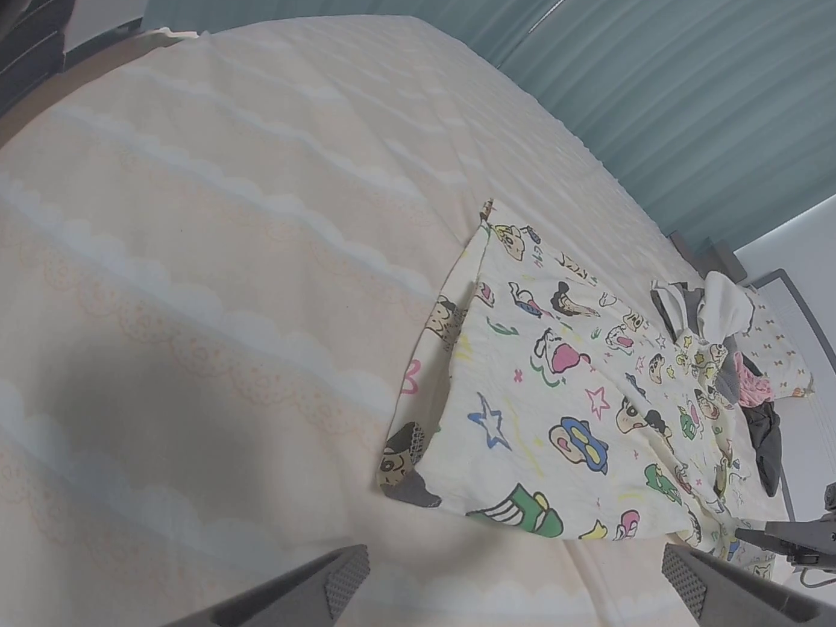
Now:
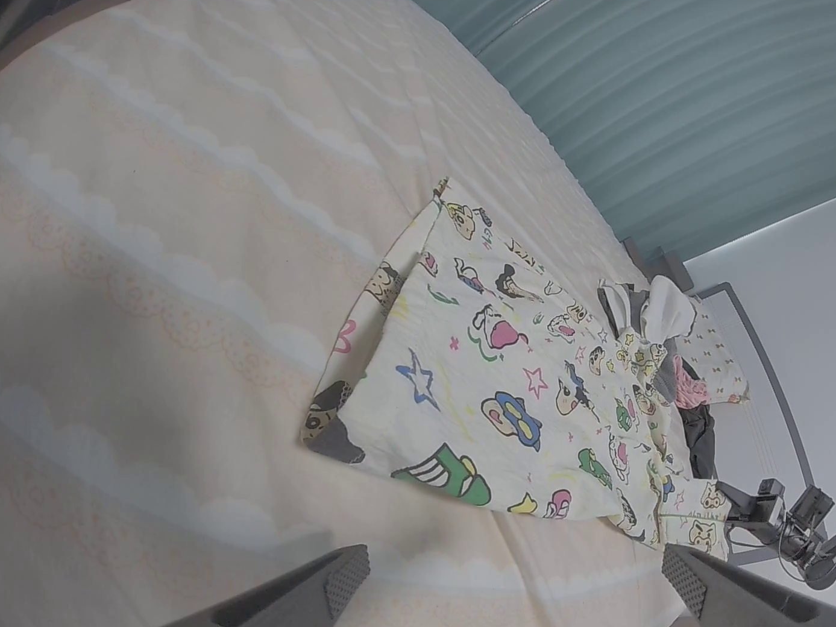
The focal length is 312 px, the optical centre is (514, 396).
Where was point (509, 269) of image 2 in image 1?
[562, 286]
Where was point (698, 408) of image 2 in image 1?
[762, 406]
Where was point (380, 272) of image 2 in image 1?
[438, 307]
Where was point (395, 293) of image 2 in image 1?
[456, 328]
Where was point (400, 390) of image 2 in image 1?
[473, 438]
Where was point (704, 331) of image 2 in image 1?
[762, 323]
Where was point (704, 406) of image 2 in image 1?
[768, 403]
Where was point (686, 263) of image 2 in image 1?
[737, 252]
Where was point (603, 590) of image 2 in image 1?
[671, 607]
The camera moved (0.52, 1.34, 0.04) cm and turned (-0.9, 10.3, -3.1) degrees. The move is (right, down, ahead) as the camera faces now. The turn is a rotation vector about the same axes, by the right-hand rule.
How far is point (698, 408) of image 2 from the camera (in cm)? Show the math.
In image 1: (762, 406)
Lens distortion: too large to triangulate
Estimated depth ≈ 94.7 cm
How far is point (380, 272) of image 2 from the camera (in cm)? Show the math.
In image 1: (438, 307)
Lens distortion: too large to triangulate
Estimated depth ≈ 16.3 cm
